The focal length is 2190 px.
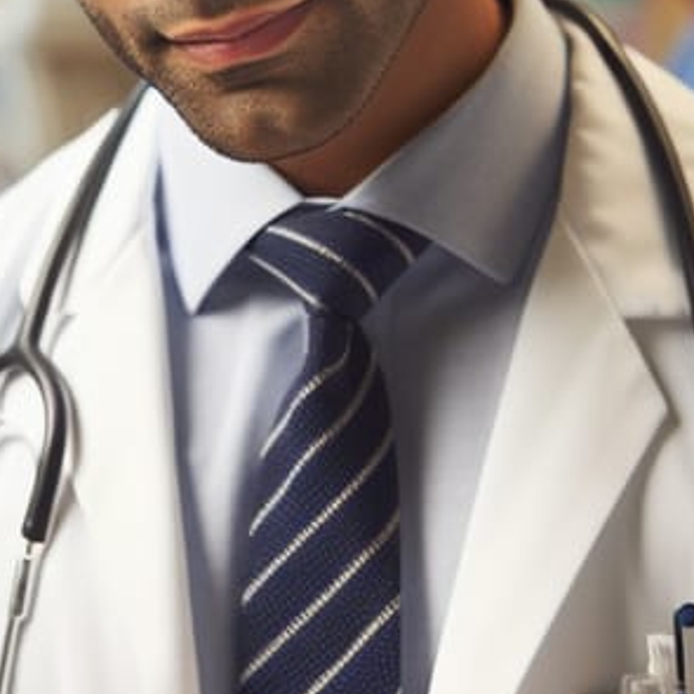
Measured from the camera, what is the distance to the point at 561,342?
1177 millimetres

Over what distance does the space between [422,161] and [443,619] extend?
0.24 m

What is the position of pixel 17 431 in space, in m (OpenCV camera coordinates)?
(-0.18, 0.05, 1.22)

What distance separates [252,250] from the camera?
4.03ft

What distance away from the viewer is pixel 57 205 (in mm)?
1308

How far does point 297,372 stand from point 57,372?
0.13m

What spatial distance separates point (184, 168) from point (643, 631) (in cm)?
37

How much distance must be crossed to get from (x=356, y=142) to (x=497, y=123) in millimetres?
79

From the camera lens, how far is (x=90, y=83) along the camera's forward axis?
3.47 m

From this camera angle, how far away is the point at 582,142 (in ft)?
4.05

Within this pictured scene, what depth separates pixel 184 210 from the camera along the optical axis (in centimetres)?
126

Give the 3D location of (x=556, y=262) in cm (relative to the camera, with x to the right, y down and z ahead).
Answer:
(11, -5, 120)

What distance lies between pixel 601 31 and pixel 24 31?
218cm

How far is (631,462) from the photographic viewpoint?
3.76 ft

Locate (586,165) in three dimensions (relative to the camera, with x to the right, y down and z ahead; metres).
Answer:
(0.13, -0.10, 1.23)

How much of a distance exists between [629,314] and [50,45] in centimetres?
232

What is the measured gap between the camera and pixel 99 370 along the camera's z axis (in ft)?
4.02

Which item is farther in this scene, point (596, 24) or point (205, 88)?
point (596, 24)

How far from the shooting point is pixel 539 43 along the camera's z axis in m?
1.25
